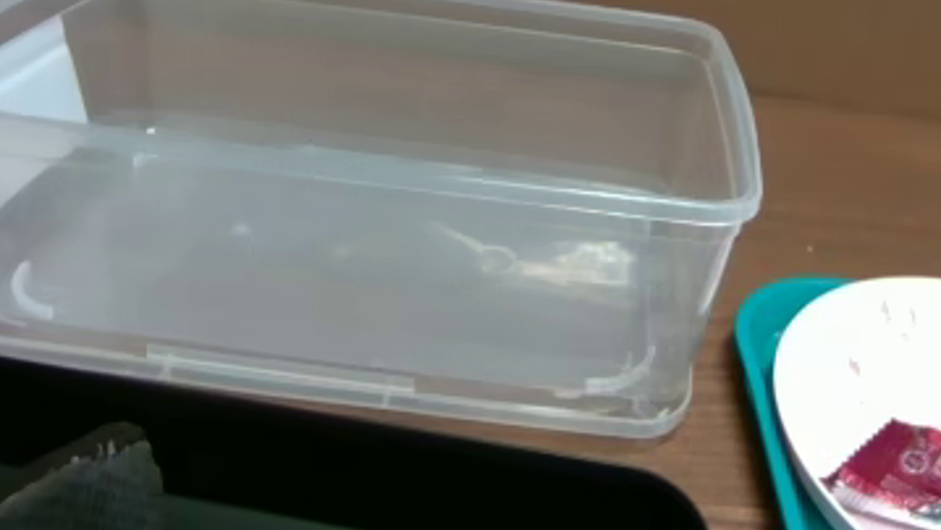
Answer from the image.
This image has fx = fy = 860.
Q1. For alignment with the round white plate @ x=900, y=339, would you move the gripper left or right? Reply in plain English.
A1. From what I can see, right.

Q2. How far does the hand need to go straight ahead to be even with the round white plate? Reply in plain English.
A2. Approximately 23.1 cm.

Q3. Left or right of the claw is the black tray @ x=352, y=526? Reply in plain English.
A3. Hmm, left.

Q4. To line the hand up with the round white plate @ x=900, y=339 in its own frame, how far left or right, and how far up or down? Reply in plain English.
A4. It's 14.5 cm to the right and 15.8 cm down.

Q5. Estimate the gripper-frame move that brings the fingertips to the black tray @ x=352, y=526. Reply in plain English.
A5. In the tool frame, the offset from the fingertips to the black tray @ x=352, y=526 is 7.0 cm to the left, 15.3 cm down and 12.6 cm forward.

